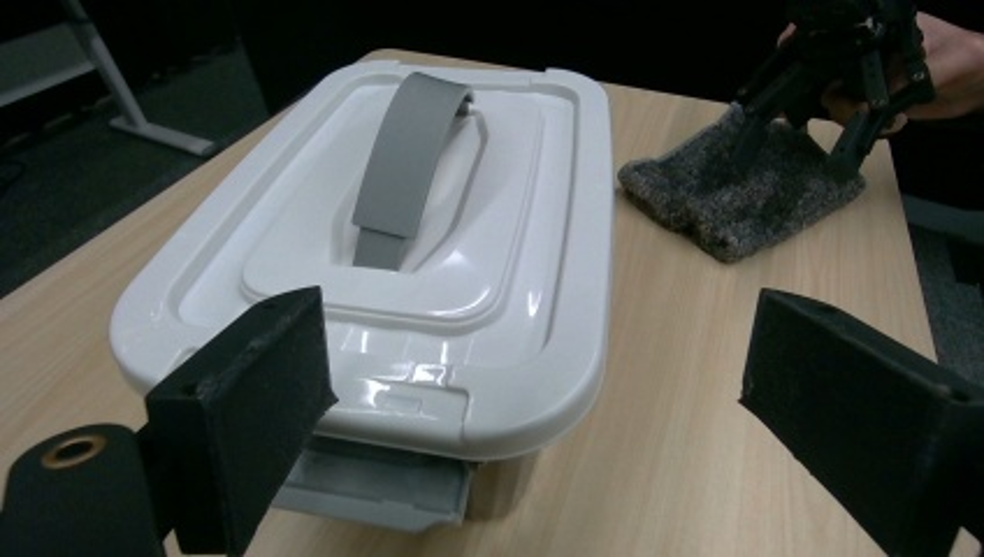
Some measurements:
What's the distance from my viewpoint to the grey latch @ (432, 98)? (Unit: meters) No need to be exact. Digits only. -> 0.20
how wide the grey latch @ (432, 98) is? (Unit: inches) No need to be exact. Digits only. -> 1
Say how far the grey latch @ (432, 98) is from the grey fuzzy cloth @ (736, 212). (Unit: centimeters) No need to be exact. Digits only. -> 28
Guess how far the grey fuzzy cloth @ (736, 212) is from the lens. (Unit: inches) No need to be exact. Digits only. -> 15
